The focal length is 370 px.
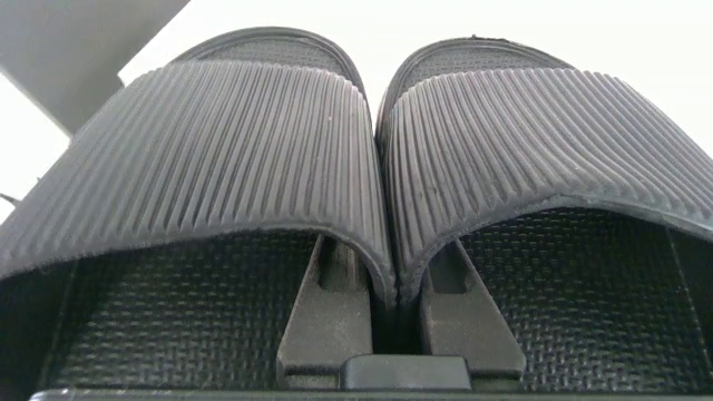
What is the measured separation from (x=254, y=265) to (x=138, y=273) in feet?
0.103

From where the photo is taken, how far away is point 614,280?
0.351 feet

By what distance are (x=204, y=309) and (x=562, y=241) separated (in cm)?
10.8

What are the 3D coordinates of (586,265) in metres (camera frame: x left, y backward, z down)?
(-0.071, -0.110, 0.021)

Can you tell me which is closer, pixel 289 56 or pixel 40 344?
pixel 40 344

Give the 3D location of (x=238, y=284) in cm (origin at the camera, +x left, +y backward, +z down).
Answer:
(3.2, -10.3, 2.5)

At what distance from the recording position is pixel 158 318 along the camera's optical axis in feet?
0.312

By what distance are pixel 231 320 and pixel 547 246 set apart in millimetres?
96

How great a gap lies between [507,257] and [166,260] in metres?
0.101

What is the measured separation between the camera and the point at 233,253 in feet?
0.349

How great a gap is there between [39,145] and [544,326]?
23.08 inches

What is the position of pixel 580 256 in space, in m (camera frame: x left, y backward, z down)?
(-0.070, -0.110, 0.019)

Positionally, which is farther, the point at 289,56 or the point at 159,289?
the point at 289,56

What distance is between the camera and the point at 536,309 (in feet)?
0.337

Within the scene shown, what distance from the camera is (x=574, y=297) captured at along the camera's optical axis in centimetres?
10.5

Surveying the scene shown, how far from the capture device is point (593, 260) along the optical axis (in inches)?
4.32

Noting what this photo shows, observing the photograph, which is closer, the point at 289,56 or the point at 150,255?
the point at 150,255

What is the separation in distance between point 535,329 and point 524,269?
19 millimetres

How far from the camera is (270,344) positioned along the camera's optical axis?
0.094m

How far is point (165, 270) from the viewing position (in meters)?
0.102

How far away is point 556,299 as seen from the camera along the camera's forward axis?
10.4 cm
